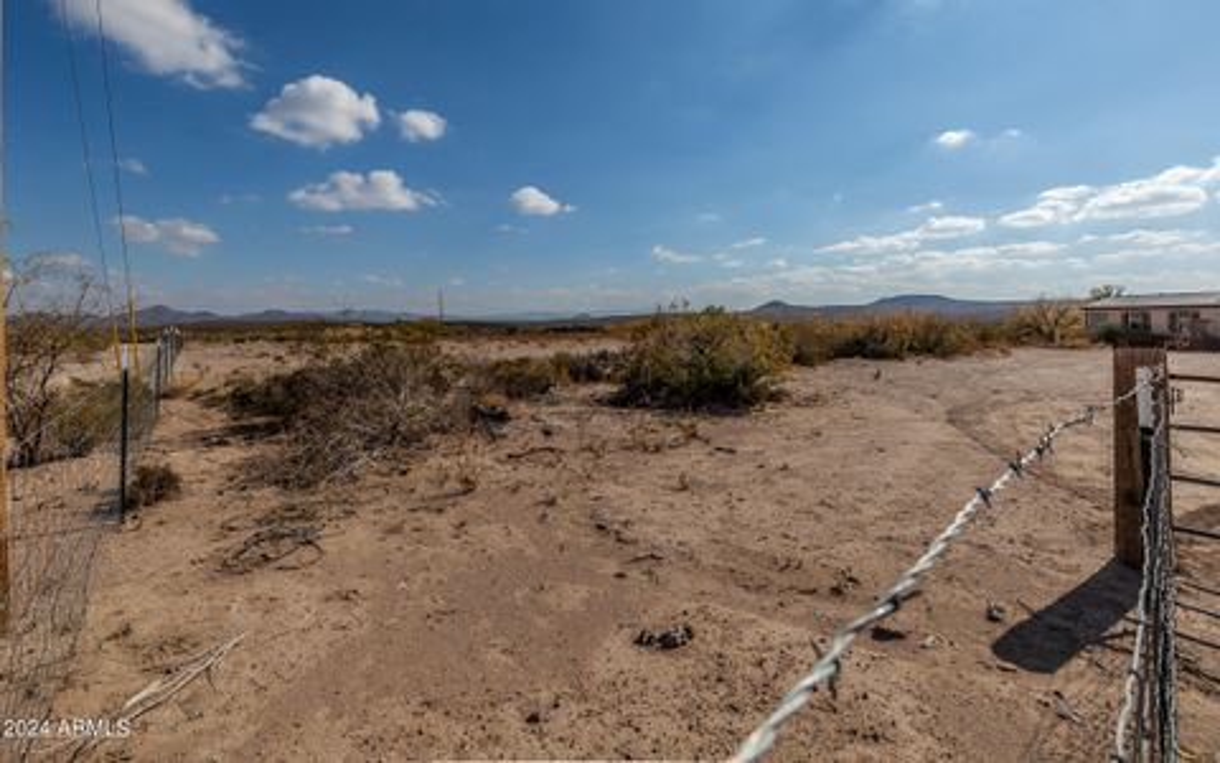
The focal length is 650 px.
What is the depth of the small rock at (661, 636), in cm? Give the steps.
Opposite edges: (632, 642), (694, 632)
Physical size ≈ 37.8 cm
Size in the image = √((694 − 632)² + (642 − 632)²) = 63 px
Depth = focal length × physical size ÷ size in the image = 650 × 37.8 ÷ 63 = 390.0 cm
